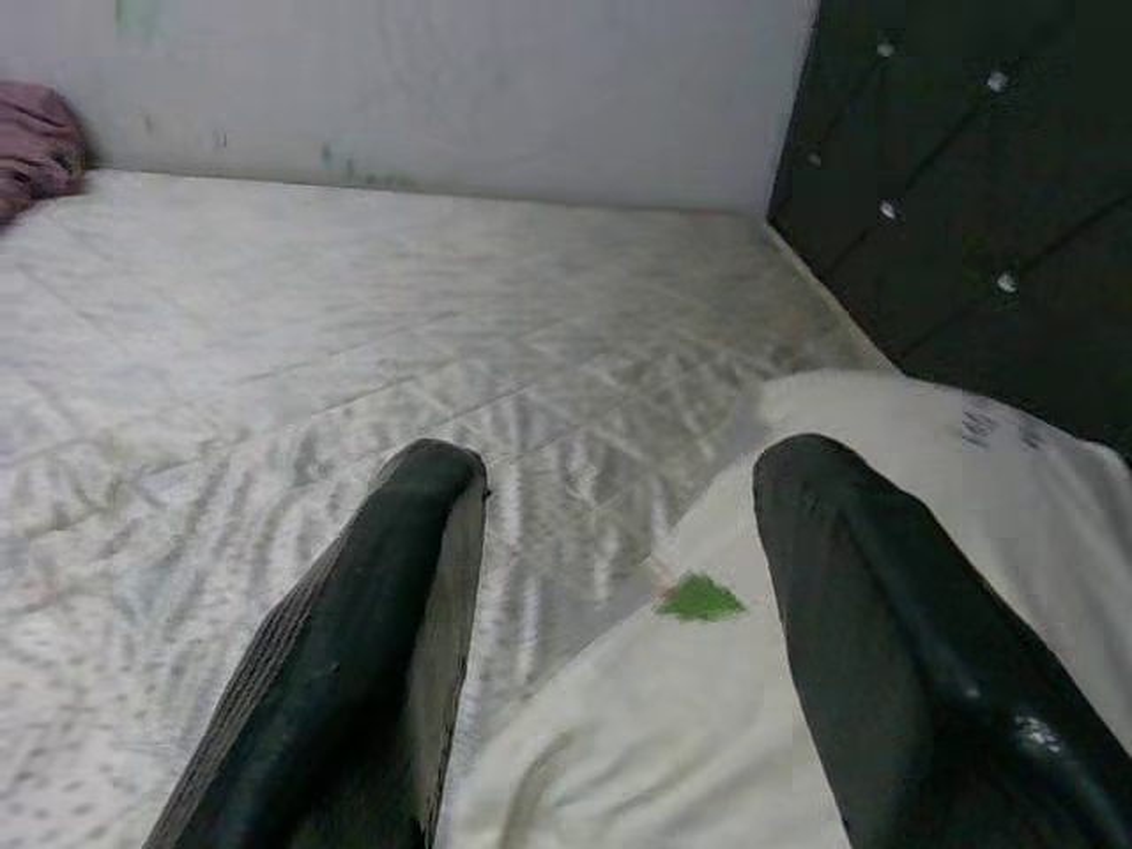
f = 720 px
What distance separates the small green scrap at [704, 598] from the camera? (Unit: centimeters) The small green scrap at [704, 598] sits about 42.1 cm away.
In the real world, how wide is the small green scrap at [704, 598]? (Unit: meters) About 0.043 m.
